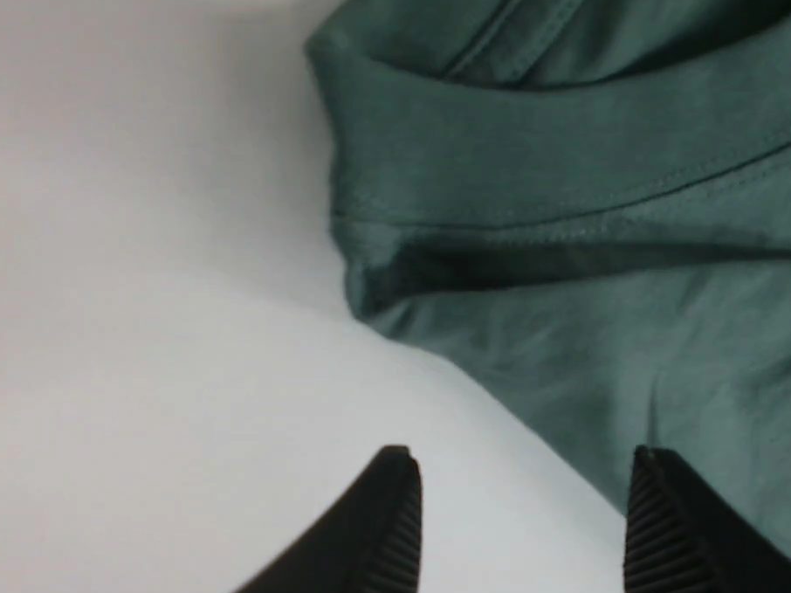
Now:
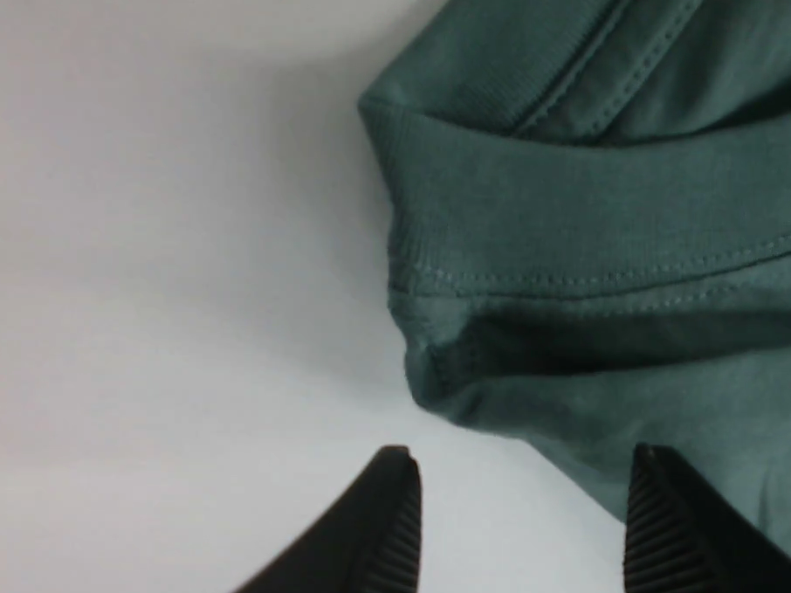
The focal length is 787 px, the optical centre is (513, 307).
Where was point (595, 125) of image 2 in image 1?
[514, 72]
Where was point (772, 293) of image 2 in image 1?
[665, 223]
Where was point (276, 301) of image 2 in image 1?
[227, 228]
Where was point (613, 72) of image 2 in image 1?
[529, 24]
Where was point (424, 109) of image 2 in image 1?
[363, 53]
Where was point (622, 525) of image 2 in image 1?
[538, 430]
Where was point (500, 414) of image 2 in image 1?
[432, 329]
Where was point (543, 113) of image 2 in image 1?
[469, 60]
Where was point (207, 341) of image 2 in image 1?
[162, 265]
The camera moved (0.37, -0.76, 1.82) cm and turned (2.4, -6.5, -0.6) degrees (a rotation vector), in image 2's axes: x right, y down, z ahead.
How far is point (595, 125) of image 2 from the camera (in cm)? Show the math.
Match in image 1: (514, 72)
Lens distortion: small
Without the rotation = (514, 72) rotated by (-2.4, 6.5, 0.6) degrees = (605, 107)
Shift in y = 107 - 125 = -18 px
Pixels from centre = 107 - 307 = -200 px
Depth = (focal length * move down - pixels from centre * move ahead) / shift = (787 * (-0.76) - (-200) * 1.82) / (-18) = (-598.12 - (-364)) / (-18) = -234.12 / (-18) = 13.0 cm
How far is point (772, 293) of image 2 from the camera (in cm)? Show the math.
Match in image 1: (665, 223)
Lens distortion: small
Without the rotation = (665, 223) rotated by (-2.4, 6.5, 0.6) degrees = (760, 256)
Shift in y = 256 - 293 = -37 px
Pixels from centre = 256 - 307 = -51 px
Depth = (focal length * move down - pixels from centre * move ahead) / shift = (787 * (-0.76) - (-51) * 1.82) / (-37) = (-598.12 - (-92.82)) / (-37) = -505.3 / (-37) = 13.7 cm
